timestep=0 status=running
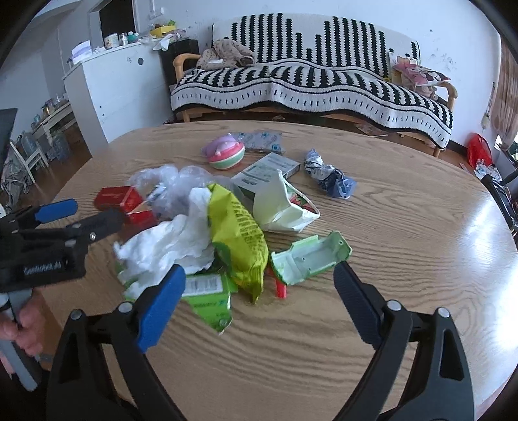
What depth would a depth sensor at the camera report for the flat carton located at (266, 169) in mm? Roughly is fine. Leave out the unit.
278
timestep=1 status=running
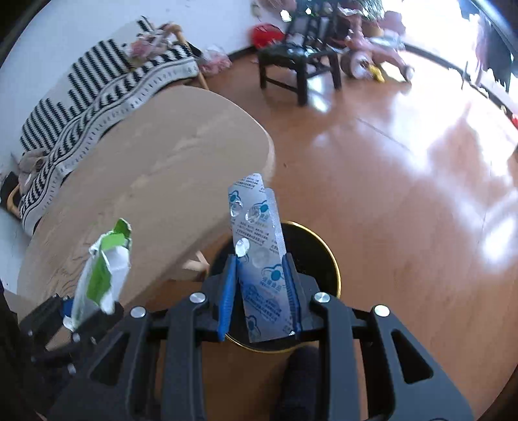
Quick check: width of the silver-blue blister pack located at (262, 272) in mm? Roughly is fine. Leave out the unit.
28
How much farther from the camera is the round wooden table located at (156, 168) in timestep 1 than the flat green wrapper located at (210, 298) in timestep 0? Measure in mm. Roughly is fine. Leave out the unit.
100
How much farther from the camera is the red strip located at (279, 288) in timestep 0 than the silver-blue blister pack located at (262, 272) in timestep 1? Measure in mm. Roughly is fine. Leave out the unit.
69
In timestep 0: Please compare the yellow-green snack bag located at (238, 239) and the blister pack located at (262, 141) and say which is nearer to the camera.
yellow-green snack bag
